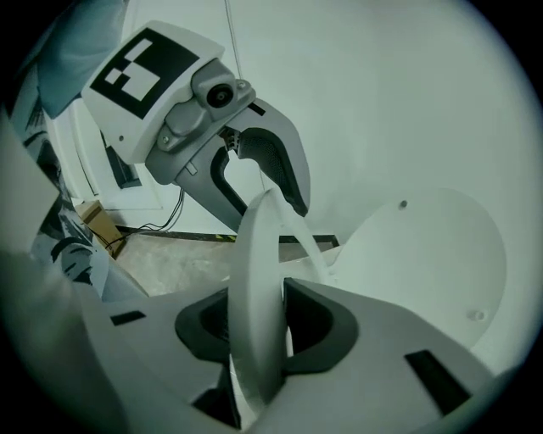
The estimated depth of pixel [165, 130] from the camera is 0.077 m.
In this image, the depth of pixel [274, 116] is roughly 0.109 m.
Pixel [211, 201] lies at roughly 0.110 m from the camera.
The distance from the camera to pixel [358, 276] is 0.301 m.
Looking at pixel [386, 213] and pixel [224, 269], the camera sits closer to pixel [386, 213].
